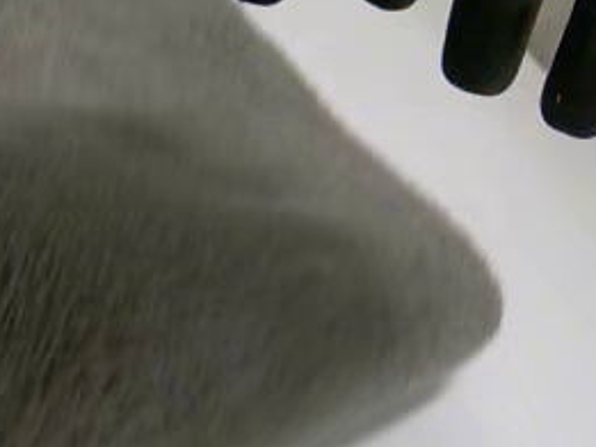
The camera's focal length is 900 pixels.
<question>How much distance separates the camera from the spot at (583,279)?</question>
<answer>I'd estimate 50.4 centimeters.</answer>
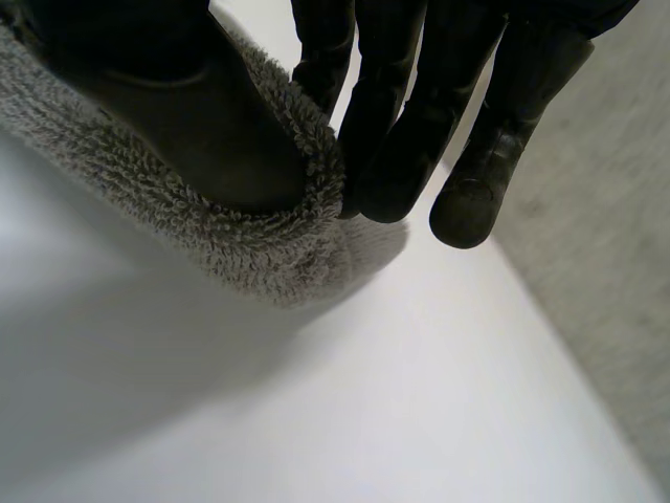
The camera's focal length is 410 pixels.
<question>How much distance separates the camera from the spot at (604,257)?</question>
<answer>I'd estimate 55.6 centimeters.</answer>
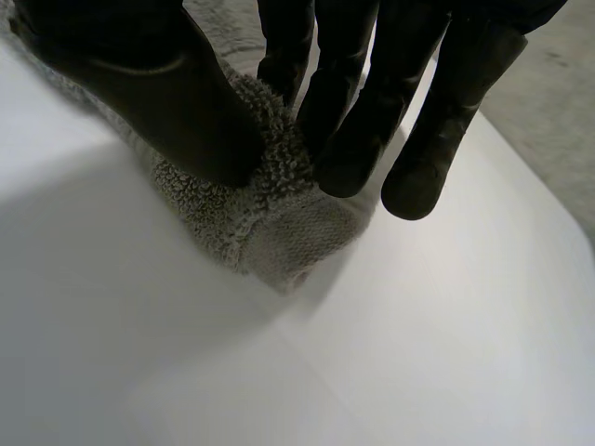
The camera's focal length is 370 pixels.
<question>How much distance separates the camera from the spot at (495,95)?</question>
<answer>I'd estimate 53.1 centimeters.</answer>
